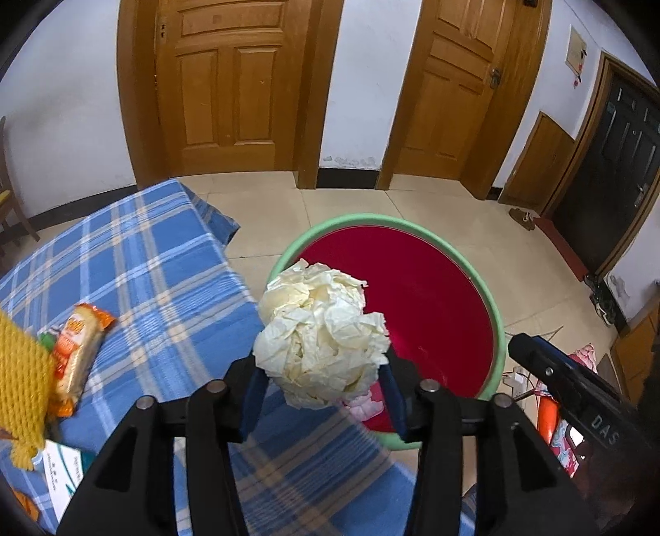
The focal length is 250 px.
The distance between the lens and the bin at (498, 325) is 0.210 meters.
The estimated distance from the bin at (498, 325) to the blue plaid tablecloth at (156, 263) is 0.336 meters.
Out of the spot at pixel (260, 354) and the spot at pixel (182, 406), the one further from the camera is the spot at pixel (260, 354).
